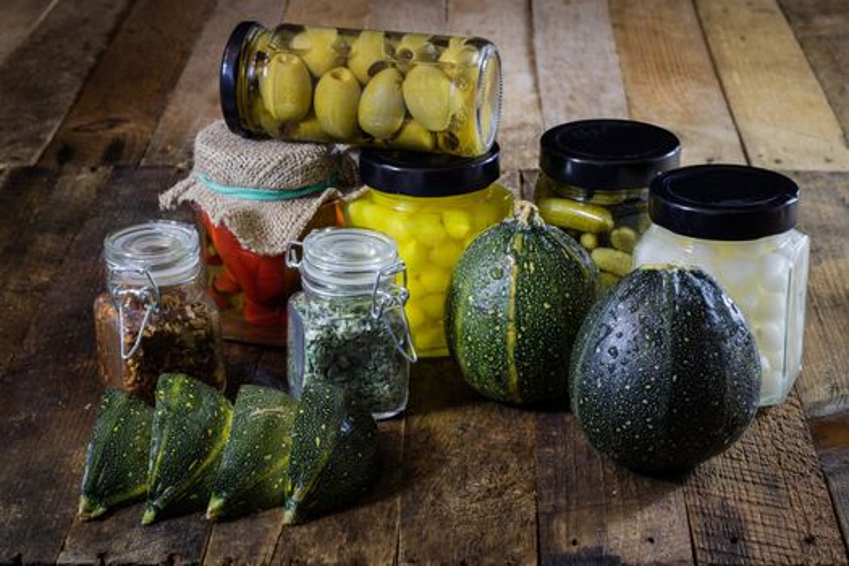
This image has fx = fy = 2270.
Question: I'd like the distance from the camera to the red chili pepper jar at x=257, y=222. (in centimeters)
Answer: Approx. 116.1 centimeters

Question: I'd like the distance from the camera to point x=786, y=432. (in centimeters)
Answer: Approx. 111.3 centimeters

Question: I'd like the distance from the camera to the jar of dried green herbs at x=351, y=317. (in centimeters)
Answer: Approx. 109.3 centimeters

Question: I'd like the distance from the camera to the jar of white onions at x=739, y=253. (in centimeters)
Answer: Approx. 108.8 centimeters

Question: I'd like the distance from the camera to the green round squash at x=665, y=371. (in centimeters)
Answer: Approx. 102.6 centimeters

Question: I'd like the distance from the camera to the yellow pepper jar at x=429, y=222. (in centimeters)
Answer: Approx. 115.3 centimeters

